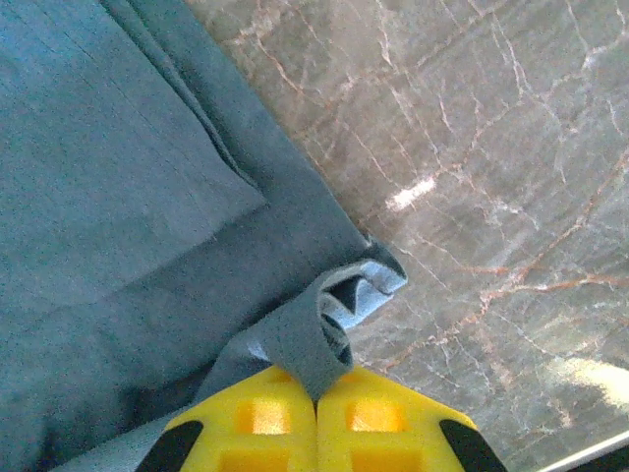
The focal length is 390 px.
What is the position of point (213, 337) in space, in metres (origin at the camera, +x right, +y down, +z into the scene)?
(-0.039, 0.039, 0.141)

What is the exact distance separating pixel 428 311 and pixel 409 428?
3.72 inches

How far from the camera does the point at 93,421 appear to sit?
155 mm

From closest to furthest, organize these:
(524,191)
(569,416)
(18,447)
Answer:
(524,191)
(18,447)
(569,416)

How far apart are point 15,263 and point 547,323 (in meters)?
0.204

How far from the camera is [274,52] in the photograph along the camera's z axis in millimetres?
105

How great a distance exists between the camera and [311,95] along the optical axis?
111 mm

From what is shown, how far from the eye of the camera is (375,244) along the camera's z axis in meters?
0.131

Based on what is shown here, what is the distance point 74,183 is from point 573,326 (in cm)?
20.1

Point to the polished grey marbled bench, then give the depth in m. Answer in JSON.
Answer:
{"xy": [472, 128], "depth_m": 0.121}

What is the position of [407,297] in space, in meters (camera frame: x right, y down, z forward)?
(0.035, 0.025, 0.150)

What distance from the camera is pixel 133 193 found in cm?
11.7

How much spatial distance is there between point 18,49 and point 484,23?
12.5 cm

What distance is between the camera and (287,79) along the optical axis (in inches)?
4.28

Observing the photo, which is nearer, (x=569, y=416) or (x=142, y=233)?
(x=142, y=233)

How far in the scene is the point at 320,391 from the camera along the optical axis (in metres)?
0.074

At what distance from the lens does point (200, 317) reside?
0.454 ft

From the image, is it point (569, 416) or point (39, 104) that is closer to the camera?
point (39, 104)
